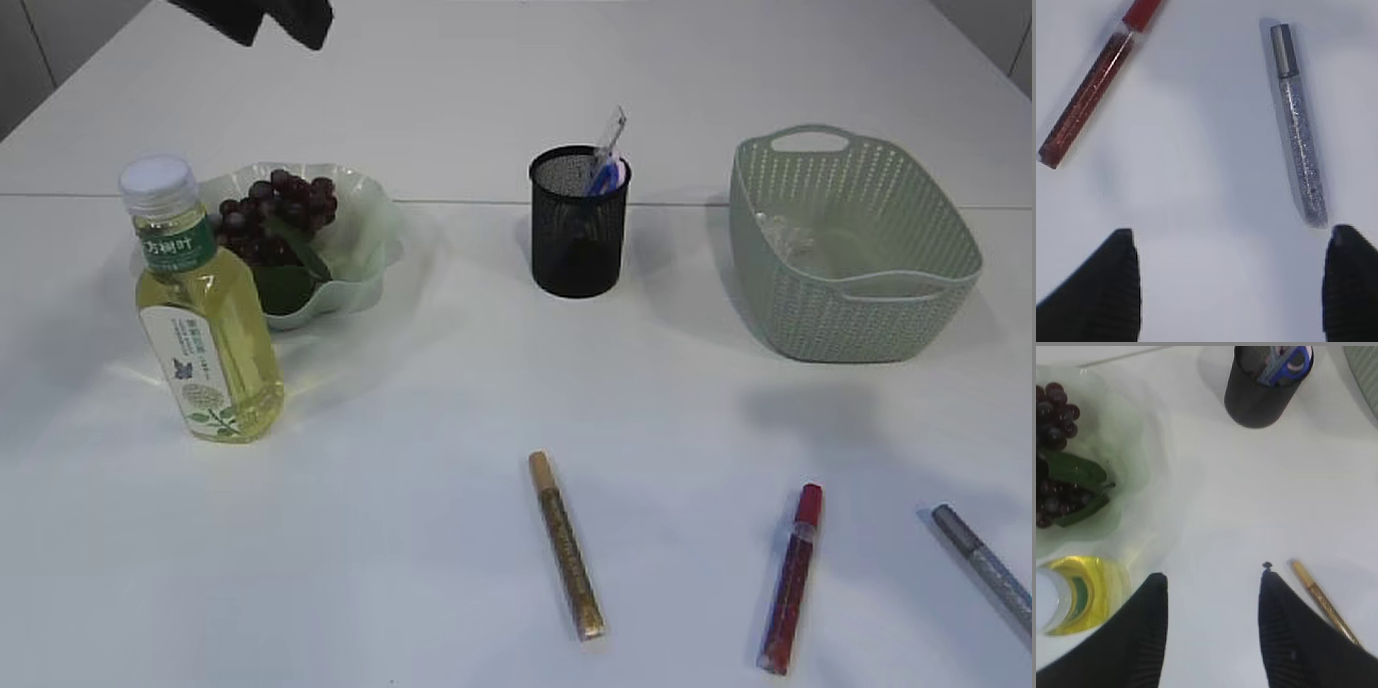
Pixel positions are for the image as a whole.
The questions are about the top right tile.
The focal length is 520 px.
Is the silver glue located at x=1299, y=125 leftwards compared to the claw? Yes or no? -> No
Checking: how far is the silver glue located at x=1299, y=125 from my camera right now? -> Roughly 324 mm
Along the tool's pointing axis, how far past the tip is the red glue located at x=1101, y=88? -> Roughly 200 mm
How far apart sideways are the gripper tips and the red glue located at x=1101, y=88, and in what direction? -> Left 74 mm
